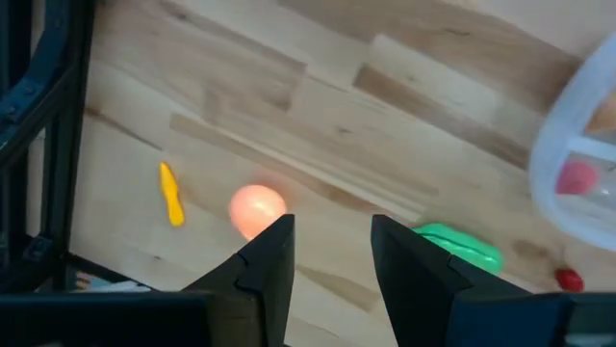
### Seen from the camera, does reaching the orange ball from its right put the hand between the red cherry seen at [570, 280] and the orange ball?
yes

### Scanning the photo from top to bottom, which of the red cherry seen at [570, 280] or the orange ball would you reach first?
the orange ball

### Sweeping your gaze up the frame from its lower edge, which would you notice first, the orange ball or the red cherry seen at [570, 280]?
the red cherry

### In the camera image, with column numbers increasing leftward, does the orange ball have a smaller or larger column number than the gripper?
larger

